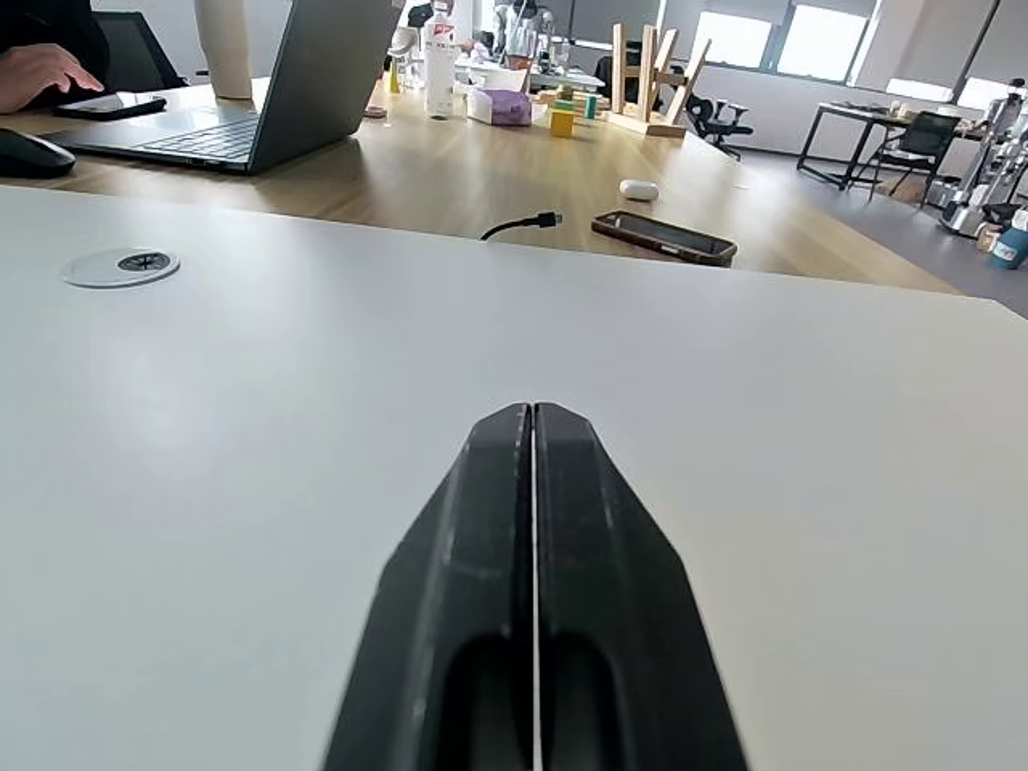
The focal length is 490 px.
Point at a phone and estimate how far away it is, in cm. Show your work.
Location: (683, 244)
Edges: (595, 219), (731, 257)
Apparent size = sqrt((731 - 595)**2 + (257 - 219)**2) = 141 px
Physical size ~ 15.5 cm
Depth = focal length * physical size / apparent size = 490 * 15.5 / 141 = 53.9 cm
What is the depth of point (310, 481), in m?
0.193
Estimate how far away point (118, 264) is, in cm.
31.6
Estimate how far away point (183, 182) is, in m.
0.498
